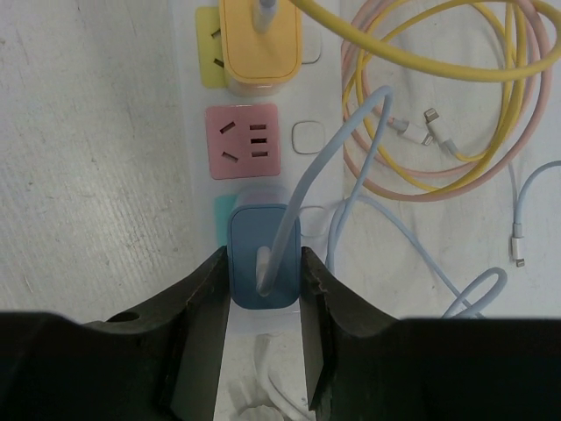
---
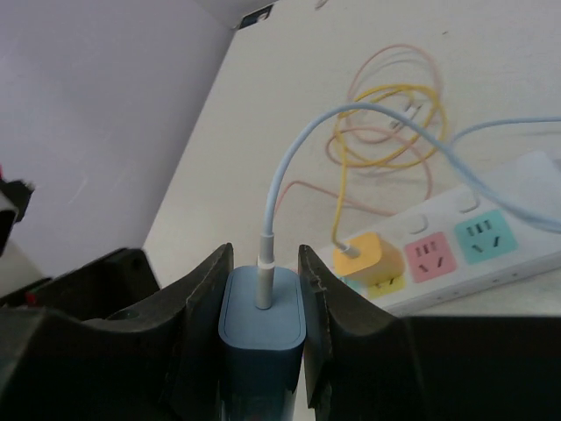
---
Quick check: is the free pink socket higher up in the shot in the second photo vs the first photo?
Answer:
No.
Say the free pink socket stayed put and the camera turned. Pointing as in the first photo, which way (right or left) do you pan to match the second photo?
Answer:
Left.
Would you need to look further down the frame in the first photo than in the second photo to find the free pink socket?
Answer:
No.
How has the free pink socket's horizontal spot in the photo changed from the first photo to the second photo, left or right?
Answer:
Right.
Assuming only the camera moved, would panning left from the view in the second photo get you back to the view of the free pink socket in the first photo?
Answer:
No.
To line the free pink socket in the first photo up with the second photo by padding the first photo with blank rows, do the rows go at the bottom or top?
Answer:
Top.
